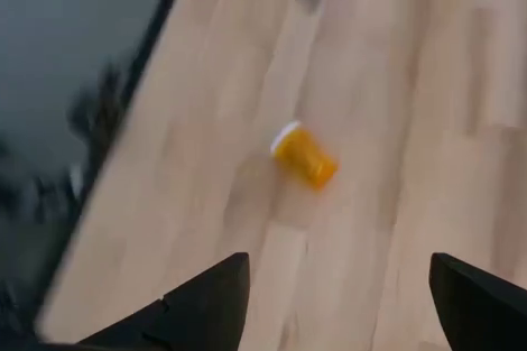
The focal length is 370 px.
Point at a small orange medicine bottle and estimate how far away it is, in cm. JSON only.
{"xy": [296, 151], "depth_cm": 40.4}
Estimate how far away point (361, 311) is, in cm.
38.1
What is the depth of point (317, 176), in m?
0.401
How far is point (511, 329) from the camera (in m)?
0.070
